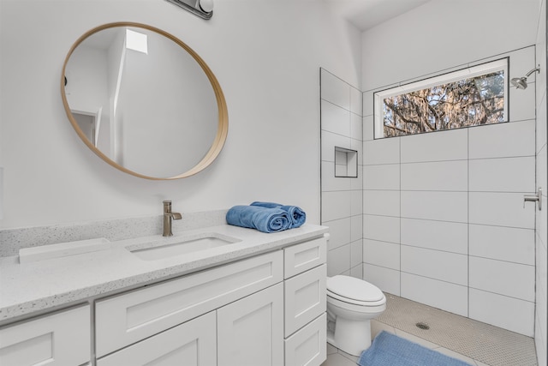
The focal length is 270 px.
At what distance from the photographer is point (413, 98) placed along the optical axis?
2604 mm

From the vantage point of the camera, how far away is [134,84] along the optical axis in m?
1.27

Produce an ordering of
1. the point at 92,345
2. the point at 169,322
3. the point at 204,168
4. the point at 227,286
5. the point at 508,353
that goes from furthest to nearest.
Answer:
the point at 508,353
the point at 204,168
the point at 227,286
the point at 169,322
the point at 92,345

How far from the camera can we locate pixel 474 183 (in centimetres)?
213

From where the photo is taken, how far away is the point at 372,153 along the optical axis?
2.74 m

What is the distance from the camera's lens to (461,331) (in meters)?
1.98

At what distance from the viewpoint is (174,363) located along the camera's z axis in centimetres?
87

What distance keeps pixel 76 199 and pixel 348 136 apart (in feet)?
7.23

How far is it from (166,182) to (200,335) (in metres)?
0.75

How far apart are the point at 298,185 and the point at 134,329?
1495 millimetres

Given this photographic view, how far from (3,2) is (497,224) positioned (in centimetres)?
304

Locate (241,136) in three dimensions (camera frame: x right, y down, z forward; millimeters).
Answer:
(-204, -293, 1683)

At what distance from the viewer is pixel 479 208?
2111mm

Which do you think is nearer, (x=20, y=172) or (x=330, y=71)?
(x=20, y=172)

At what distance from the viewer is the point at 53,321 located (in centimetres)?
65

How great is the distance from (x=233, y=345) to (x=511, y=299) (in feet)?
7.05

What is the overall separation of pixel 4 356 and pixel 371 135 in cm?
283

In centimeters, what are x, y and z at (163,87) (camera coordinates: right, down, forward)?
(-57, -49, 137)

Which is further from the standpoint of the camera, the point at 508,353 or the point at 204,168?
the point at 508,353

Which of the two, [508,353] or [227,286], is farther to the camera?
[508,353]

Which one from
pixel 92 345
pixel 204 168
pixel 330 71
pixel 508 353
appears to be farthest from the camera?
pixel 330 71

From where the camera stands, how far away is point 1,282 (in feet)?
2.34

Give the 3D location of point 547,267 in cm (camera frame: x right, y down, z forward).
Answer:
(103, 32, 100)
